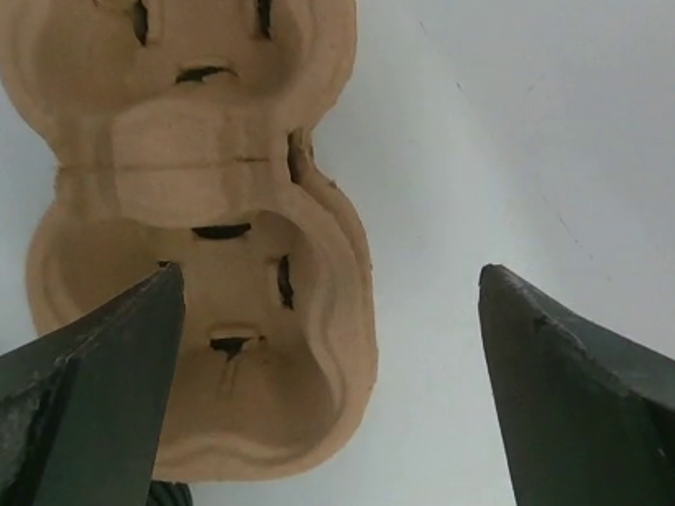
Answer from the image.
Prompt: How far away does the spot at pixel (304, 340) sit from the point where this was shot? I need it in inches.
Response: The spot at pixel (304, 340) sits about 9.8 inches away.

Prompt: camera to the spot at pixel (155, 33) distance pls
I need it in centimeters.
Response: It's about 23.3 centimeters away.

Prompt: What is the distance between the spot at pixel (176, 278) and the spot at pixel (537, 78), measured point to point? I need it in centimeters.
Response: Just about 17.5 centimeters.

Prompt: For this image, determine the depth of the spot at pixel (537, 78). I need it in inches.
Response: Looks like 9.9 inches.

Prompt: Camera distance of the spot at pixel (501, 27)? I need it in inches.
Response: Somewhere near 9.8 inches.

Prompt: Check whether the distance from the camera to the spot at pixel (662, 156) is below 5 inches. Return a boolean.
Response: False

